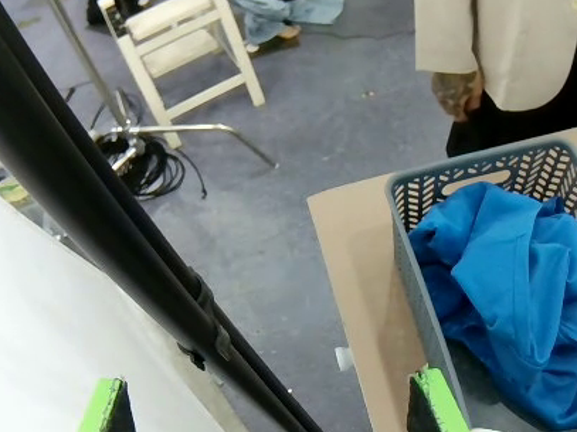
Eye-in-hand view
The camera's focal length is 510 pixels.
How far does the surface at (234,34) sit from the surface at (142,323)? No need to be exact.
Approximately 4 feet.
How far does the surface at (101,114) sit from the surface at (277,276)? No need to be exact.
Approximately 4 feet.
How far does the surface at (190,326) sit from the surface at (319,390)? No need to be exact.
Approximately 4 feet.
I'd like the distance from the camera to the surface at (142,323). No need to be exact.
Approximately 5 feet.
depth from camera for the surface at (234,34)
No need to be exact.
Approximately 6 feet.
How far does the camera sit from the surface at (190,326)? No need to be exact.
Approximately 1 foot.
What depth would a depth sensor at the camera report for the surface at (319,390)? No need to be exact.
Approximately 5 feet.
